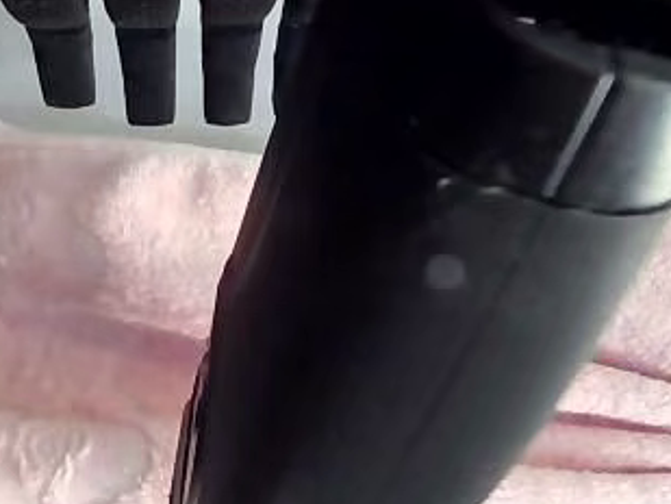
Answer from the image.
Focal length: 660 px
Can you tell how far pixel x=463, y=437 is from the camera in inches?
2.6 in.
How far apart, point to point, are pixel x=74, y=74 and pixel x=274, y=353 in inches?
5.1 in.
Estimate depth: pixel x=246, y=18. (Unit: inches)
5.1 in.
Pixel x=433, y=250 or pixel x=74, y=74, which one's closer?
Pixel x=433, y=250.
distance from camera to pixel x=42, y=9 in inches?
4.6 in.
